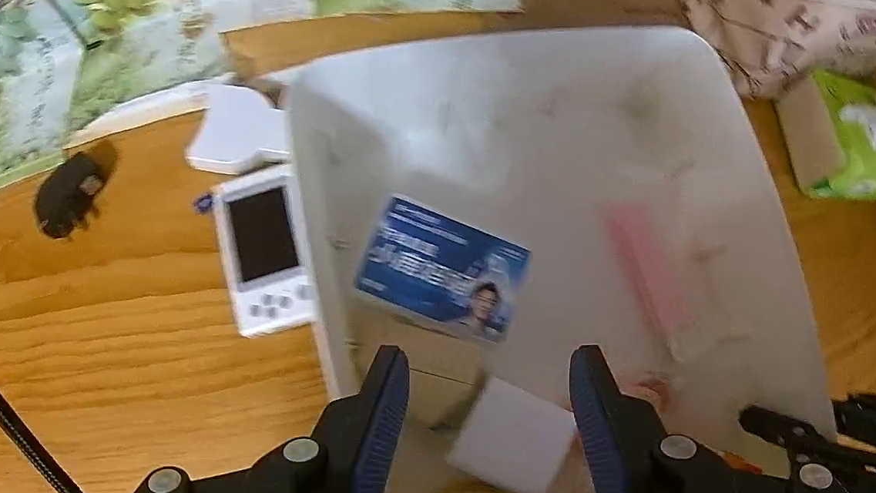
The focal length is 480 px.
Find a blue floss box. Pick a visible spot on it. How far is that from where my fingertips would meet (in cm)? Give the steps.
Where the fingertips would meet: pixel (484, 361), depth: about 13.1 cm
Blue floss box: pixel (441, 269), depth: about 24.5 cm
Forward = object depth - fingertip depth = 24.5 - 13.1 = 11.4 cm
Right of the fingertips: about -2.2 cm
Down from the fingertips: about -1.9 cm
Straight-line distance = sqrt(forward^2 + right^2 + down^2) = sqrt(11.4^2 + (-2.2)^2 + (-1.9)^2) = 11.8 cm
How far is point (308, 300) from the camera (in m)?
0.24
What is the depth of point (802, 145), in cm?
34.5
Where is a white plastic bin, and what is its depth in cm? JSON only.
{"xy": [754, 153], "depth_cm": 24.0}
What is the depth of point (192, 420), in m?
0.23
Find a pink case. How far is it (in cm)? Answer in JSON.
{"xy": [645, 269], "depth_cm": 28.3}
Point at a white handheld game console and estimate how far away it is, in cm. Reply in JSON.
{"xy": [265, 246], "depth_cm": 24.3}
